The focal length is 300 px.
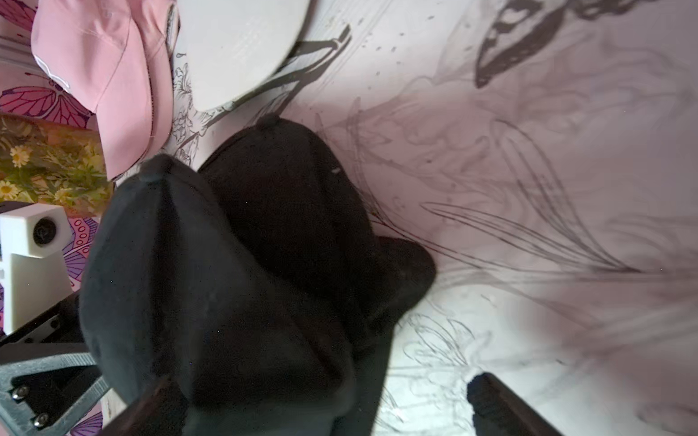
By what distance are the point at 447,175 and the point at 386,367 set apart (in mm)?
92

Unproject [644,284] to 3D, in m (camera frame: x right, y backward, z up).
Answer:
(0.089, -0.098, -0.019)

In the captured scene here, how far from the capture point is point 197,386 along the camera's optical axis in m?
0.10

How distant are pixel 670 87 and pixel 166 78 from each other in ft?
1.26

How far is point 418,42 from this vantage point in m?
0.14

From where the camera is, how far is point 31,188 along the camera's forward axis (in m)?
0.41

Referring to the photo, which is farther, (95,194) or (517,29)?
(95,194)

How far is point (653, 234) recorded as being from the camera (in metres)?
0.10

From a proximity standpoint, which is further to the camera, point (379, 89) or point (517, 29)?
point (379, 89)

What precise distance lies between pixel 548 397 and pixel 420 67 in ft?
0.44

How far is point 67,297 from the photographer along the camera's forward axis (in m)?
0.23

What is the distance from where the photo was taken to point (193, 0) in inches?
8.63

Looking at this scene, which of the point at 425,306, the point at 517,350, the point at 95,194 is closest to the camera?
the point at 517,350

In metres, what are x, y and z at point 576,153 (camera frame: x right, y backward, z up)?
(0.076, -0.109, 0.020)

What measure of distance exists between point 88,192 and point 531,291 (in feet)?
1.99

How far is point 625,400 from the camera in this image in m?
0.10

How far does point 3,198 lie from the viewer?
0.39 m

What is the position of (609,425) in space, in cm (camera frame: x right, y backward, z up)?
(8.3, -10.3, -6.2)

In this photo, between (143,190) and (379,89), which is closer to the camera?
(143,190)

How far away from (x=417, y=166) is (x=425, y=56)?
0.05 metres

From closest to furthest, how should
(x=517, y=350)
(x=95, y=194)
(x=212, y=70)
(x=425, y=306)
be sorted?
(x=517, y=350)
(x=425, y=306)
(x=212, y=70)
(x=95, y=194)

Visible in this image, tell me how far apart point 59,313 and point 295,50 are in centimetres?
26.2

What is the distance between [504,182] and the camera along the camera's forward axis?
0.399 ft
